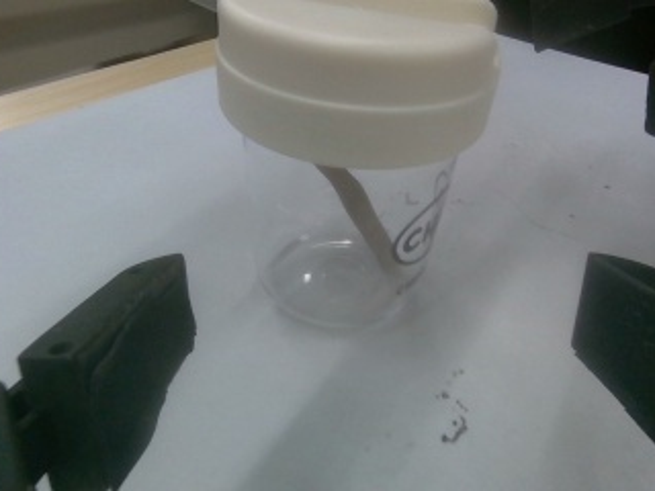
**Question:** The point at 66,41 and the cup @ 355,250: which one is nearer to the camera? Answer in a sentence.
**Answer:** In this photo, of the point at 66,41 and the cup @ 355,250, the one closer to the camera is the cup @ 355,250.

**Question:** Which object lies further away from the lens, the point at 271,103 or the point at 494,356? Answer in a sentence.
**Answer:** Comparing the point at 494,356 and the point at 271,103, the more distant object is the point at 494,356.

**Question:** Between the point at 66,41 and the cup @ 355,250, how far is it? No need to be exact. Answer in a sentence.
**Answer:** Between the cup @ 355,250 and the point at 66,41, the distance is 1498 mm.

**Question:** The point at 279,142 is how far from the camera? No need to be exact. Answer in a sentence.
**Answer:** The photo places the point at 279,142 at a depth of 117 mm.

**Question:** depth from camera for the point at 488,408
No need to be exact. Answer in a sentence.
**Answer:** The depth of the point at 488,408 is 160 mm.

